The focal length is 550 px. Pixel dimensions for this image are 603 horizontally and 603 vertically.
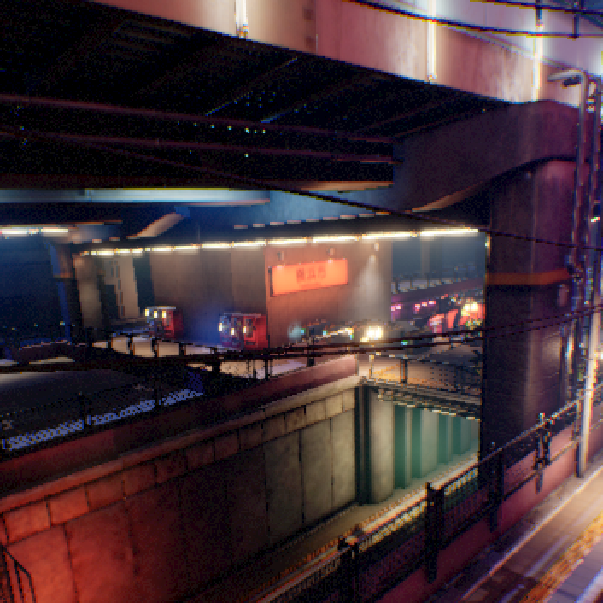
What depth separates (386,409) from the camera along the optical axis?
2523cm

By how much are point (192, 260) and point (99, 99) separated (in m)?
25.8

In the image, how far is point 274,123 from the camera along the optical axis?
13.5m

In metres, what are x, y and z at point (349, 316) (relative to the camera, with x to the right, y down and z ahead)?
(3.12, 1.31, 37.24)

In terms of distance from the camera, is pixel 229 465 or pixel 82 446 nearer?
pixel 82 446

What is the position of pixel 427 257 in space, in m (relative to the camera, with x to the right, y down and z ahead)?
(15.31, -4.78, 70.16)

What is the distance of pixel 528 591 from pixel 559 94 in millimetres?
13675

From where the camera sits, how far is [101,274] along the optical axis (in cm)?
3865

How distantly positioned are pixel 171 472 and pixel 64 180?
10604 millimetres

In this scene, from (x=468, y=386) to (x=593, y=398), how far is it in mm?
4449

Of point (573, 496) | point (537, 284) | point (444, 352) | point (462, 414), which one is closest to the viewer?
point (573, 496)

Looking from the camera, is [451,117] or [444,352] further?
[444,352]

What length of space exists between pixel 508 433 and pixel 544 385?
1.73 m

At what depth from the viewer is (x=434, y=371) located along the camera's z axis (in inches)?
988

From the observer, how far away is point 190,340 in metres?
36.7

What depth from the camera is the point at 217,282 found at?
3466cm

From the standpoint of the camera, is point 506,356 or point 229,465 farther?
point 229,465

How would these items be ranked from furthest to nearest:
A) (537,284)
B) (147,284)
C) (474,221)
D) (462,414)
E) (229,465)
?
(147,284)
(462,414)
(229,465)
(474,221)
(537,284)

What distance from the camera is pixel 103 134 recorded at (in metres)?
10.7

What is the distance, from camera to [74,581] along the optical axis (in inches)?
596

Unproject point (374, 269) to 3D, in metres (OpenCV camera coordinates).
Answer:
(4.96, -1.89, 39.00)

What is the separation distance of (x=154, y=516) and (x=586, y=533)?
12625 millimetres

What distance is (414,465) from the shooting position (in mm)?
27906
